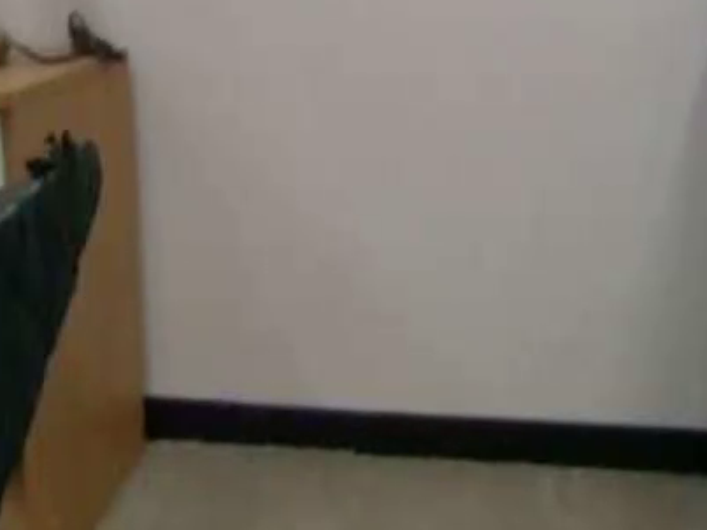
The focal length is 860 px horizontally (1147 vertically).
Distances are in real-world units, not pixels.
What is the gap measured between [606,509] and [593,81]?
0.425 m

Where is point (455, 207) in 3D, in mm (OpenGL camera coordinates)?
(142, 60, -1173)

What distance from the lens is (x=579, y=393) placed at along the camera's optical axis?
1.201 meters

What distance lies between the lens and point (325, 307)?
4.029 ft

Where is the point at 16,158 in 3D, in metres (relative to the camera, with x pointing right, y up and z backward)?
(-0.353, 0.085, -0.901)

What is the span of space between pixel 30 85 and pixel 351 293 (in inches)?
19.18

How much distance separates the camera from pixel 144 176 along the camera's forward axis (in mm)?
1228

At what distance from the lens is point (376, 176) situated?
1181 millimetres

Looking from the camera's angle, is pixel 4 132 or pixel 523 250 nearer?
pixel 4 132

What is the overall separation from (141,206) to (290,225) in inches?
8.63

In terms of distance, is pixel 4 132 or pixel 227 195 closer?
pixel 4 132

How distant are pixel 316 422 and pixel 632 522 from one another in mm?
446

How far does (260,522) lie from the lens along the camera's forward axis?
112.4 centimetres

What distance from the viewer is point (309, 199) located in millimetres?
1200

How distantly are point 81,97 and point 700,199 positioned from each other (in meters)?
0.805

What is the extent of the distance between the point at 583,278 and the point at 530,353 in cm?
10.9

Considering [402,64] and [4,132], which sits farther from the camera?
[402,64]

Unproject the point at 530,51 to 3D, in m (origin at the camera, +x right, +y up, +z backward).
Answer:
(0.237, 0.214, -1.117)

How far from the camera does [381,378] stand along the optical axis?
4.056 feet

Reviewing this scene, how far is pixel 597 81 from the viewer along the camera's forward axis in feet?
3.648

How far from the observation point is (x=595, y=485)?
1.179 metres
